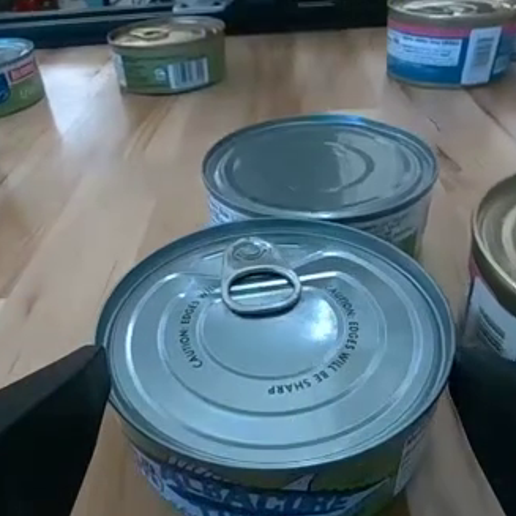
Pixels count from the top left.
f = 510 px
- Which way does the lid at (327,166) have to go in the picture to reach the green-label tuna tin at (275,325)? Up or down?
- down
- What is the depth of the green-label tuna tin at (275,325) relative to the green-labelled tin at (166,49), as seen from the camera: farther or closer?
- closer
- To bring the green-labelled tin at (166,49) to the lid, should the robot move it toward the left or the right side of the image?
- right
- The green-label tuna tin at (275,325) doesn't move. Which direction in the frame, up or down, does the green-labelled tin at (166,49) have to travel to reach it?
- down
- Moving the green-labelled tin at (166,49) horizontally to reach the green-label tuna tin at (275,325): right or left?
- right
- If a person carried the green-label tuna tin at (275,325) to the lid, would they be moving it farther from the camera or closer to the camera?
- farther
